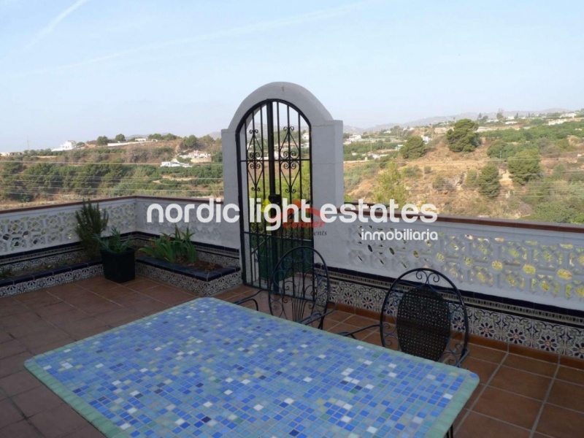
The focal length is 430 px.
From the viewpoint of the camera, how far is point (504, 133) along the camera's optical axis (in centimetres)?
2106

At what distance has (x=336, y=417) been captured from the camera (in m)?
1.38

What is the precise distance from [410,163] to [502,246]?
55.5 feet

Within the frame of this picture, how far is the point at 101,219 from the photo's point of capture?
20.0ft

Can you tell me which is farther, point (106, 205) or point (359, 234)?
point (106, 205)

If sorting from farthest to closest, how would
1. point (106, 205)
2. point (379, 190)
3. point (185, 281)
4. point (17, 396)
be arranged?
point (379, 190) > point (106, 205) > point (185, 281) > point (17, 396)

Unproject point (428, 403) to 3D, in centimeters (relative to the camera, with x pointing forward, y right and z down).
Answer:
(146, 46, 62)

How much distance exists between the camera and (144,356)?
189 centimetres

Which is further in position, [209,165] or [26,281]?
[209,165]

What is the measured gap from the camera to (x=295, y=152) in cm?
450

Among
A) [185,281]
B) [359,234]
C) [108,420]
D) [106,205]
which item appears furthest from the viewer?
[106,205]

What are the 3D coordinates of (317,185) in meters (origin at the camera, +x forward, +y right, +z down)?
(4.34, 0.25, -0.34)

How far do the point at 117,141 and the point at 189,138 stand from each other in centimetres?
497

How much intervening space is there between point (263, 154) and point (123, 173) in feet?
50.0

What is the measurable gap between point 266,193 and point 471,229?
7.45 ft

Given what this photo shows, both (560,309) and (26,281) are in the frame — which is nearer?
(560,309)

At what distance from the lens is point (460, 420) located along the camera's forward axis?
8.10ft

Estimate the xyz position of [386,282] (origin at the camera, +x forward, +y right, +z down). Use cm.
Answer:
(401, 88, 60)

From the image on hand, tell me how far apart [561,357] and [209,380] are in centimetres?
274

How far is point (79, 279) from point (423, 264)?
14.3 ft

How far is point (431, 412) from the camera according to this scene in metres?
1.40

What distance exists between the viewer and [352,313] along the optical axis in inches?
165

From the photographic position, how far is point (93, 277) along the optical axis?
5.72m
